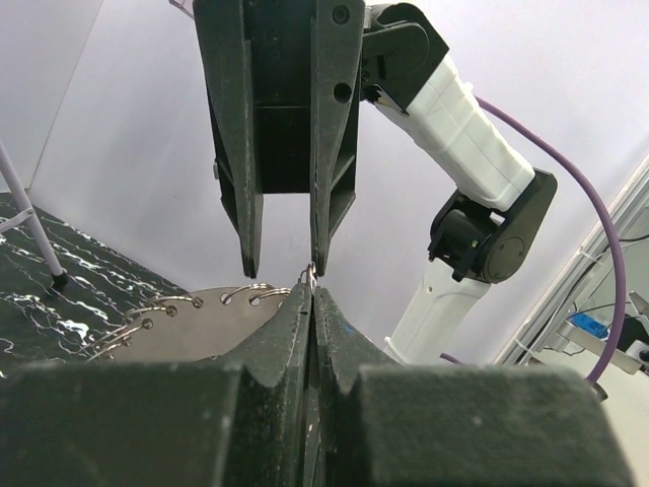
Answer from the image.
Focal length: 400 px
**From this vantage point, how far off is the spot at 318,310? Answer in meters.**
0.113 meters

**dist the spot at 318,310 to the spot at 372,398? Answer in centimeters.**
8.1 centimeters

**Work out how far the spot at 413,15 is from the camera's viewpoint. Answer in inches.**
10.8 inches

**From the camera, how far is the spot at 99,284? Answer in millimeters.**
668 millimeters

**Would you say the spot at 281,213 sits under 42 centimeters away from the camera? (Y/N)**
N

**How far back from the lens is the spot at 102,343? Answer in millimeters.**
546 millimeters

